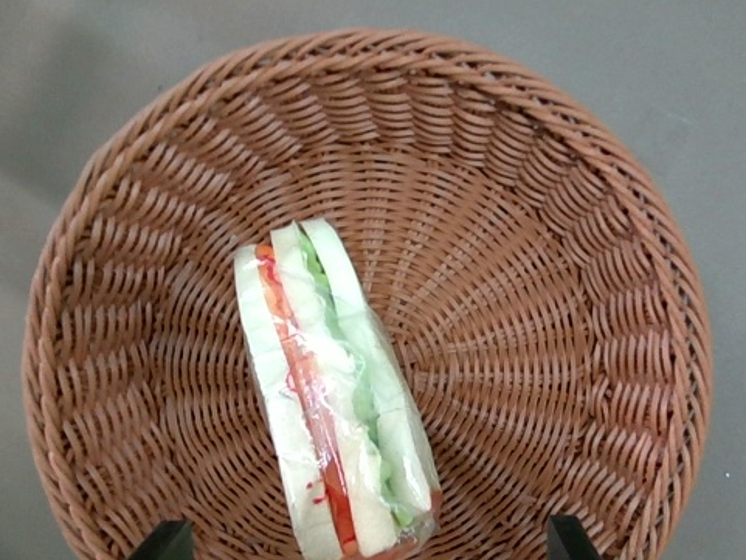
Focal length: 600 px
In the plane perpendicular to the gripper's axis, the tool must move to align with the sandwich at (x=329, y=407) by 16 millimetres to the left and 8 millimetres up.
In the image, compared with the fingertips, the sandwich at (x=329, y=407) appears higher.
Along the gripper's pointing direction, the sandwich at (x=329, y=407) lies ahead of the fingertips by 52 millimetres.
